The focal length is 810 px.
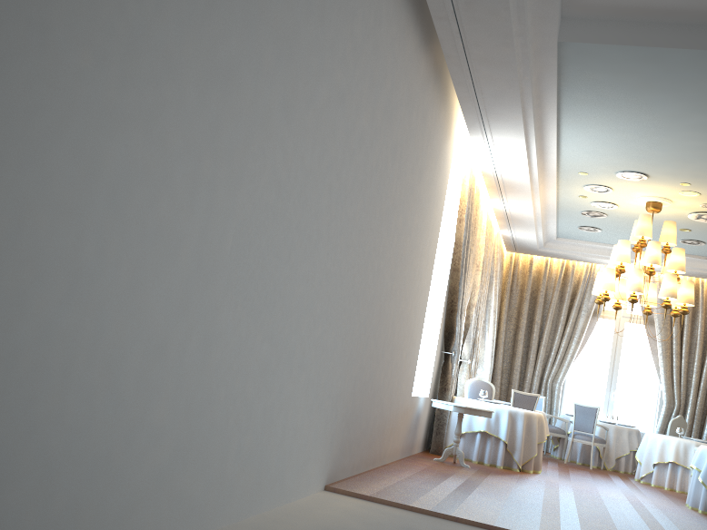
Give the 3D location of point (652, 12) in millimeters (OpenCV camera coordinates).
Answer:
(2656, -2255, 7236)

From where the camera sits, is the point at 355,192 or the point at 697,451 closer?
the point at 355,192

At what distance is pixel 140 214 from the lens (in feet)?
10.6

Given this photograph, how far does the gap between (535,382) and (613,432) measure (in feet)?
7.39

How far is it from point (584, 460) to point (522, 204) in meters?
5.30

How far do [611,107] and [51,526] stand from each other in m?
7.74

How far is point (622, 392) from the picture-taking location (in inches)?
914

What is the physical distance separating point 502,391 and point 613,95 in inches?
391

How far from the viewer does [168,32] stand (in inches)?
127

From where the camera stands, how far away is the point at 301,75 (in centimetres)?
473

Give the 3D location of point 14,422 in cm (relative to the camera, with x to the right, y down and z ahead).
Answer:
(-113, 52, 265)

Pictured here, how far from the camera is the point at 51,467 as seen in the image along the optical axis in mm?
2889

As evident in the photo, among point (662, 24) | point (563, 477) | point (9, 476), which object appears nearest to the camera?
point (9, 476)

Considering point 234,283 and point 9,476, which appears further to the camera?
point 234,283

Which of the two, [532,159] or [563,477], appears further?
[563,477]

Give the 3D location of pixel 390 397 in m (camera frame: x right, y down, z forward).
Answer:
(0.39, 1.43, 8.72)

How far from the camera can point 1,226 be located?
244 cm

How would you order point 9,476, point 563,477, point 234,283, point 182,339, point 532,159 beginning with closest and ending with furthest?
point 9,476
point 182,339
point 234,283
point 532,159
point 563,477

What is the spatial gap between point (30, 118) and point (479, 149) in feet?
28.1

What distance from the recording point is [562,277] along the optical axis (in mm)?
17449

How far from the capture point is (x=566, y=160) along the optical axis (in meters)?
11.2

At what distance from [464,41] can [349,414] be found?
11.5 feet

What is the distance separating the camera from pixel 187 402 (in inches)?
154
